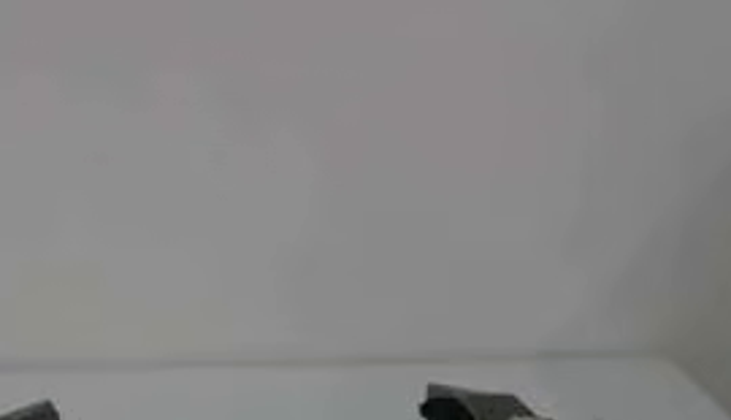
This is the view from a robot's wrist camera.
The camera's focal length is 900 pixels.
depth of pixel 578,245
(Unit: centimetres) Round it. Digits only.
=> 68
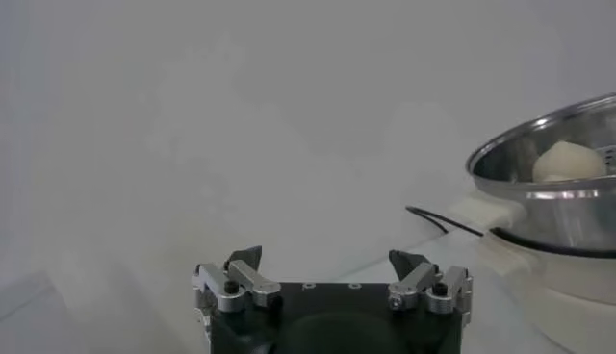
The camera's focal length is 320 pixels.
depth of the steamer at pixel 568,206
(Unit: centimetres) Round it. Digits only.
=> 27
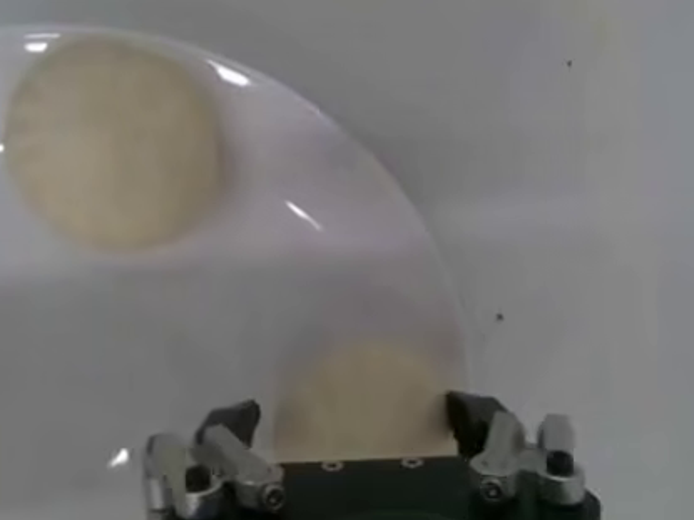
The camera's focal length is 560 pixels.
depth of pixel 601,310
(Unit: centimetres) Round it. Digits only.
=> 30
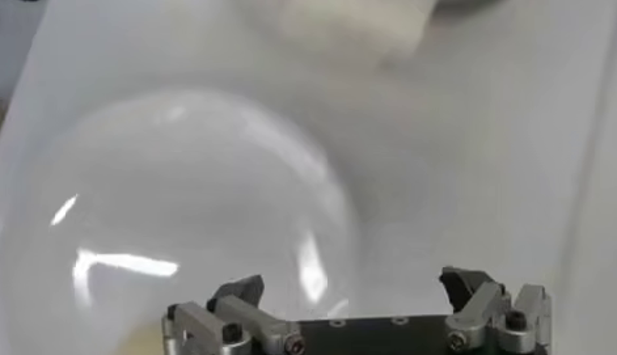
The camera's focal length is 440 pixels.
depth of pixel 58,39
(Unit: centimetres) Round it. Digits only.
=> 41
